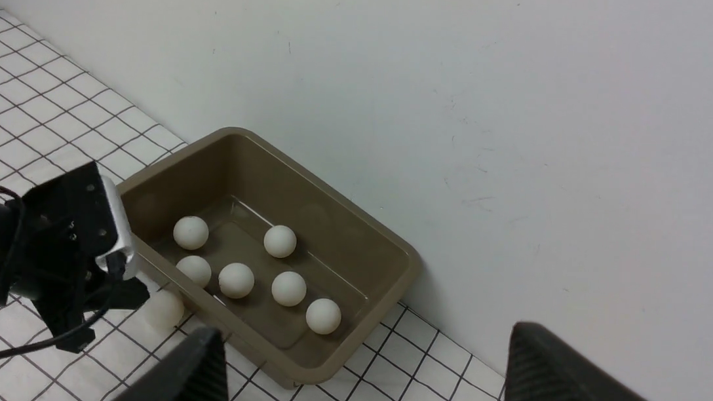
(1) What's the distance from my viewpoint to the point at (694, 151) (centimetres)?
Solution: About 47.5cm.
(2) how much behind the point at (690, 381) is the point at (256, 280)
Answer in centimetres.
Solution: About 12.4cm.
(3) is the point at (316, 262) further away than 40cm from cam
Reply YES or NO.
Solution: YES.
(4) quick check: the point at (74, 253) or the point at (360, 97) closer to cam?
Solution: The point at (74, 253).
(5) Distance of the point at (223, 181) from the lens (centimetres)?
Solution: About 76.8cm.
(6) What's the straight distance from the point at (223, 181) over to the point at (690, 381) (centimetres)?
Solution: About 56.7cm.
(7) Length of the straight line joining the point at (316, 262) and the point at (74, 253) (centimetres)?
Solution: About 37.0cm.
